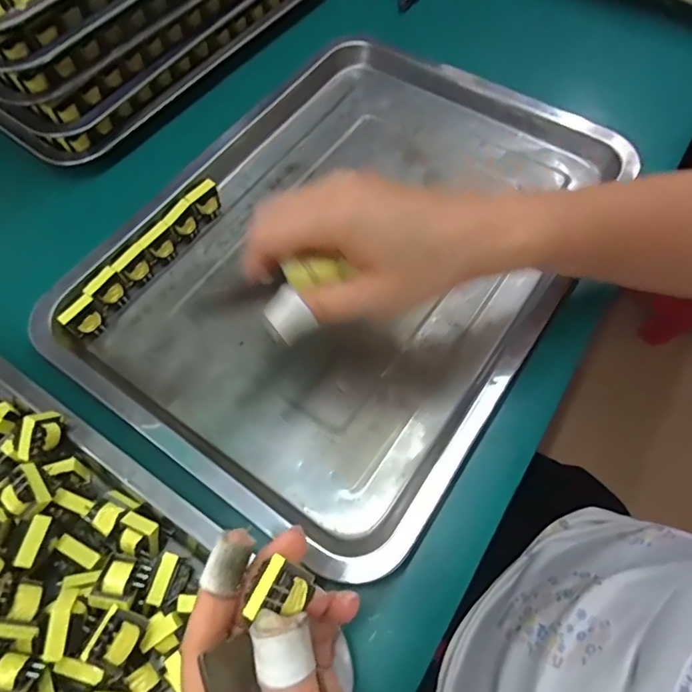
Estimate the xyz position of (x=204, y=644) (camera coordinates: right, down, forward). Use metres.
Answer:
(-0.053, 0.111, 0.183)

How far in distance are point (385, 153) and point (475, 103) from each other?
0.091 metres

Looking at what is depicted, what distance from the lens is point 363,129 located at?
0.431 metres

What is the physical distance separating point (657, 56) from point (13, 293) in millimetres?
824

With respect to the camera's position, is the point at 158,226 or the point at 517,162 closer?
the point at 158,226

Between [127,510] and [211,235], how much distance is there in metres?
0.212

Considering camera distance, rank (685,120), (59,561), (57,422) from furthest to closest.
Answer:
(685,120)
(57,422)
(59,561)

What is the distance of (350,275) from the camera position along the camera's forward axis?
0.244 meters

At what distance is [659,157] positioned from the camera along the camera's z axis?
1.998 ft

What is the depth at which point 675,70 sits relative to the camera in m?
0.516

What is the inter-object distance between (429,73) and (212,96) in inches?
11.70

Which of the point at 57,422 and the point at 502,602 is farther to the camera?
the point at 502,602

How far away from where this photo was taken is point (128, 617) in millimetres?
230

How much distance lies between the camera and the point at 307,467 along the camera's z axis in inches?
11.47

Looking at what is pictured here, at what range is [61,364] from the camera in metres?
0.310

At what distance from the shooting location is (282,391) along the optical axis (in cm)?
31.6

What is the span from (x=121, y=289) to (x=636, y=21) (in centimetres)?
57.0

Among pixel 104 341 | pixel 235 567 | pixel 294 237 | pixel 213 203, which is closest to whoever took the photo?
pixel 235 567

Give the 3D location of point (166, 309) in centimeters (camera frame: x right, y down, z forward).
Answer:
(-12.7, -2.6, 34.6)

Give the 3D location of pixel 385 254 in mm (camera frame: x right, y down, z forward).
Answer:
(19, -43, 229)

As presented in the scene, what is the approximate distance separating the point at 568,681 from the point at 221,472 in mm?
252

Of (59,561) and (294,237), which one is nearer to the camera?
(294,237)

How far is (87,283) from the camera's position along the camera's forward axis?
332 mm
